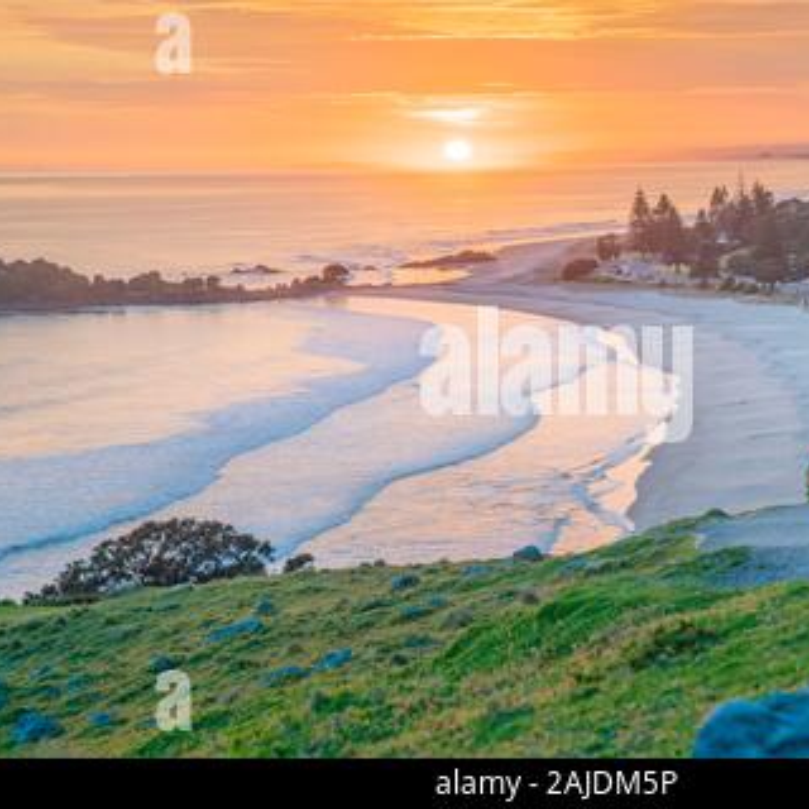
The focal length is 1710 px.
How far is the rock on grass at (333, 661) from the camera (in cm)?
1768.8
